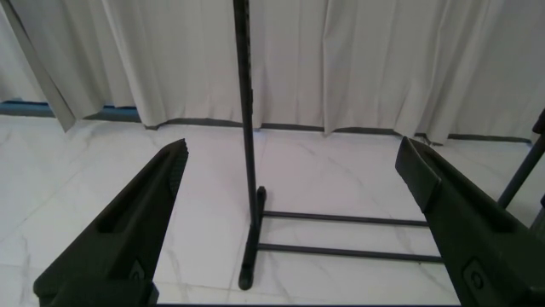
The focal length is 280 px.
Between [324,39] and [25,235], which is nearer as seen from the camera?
[25,235]

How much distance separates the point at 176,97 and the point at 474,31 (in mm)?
1401

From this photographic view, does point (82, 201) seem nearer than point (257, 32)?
Yes

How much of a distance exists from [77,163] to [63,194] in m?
0.213

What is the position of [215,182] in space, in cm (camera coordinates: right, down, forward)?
(-23.5, 11.7, 117.2)

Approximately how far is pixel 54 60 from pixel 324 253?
151.9cm

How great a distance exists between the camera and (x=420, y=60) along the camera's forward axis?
126.5 centimetres

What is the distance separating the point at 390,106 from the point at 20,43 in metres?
1.737

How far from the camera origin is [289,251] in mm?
893

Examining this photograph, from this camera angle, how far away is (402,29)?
4.019 ft

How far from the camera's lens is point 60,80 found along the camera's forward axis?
1.367 meters

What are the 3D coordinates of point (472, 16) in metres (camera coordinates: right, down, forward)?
(0.808, -0.556, 1.096)

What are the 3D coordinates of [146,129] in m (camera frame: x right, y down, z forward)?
(-0.683, -0.144, 1.522)

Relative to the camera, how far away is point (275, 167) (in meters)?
1.260

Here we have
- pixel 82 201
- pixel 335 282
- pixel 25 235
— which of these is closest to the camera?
pixel 335 282

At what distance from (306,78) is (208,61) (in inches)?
19.60

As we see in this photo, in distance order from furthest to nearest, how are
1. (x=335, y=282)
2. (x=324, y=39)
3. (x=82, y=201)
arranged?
(x=324, y=39) > (x=82, y=201) > (x=335, y=282)

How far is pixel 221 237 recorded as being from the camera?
94.5 cm

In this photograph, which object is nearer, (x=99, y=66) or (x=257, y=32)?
(x=257, y=32)

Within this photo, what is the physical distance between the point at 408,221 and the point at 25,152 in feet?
5.784

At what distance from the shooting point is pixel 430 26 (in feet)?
3.877

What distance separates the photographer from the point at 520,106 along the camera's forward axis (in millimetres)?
1319

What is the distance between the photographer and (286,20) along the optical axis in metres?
1.254
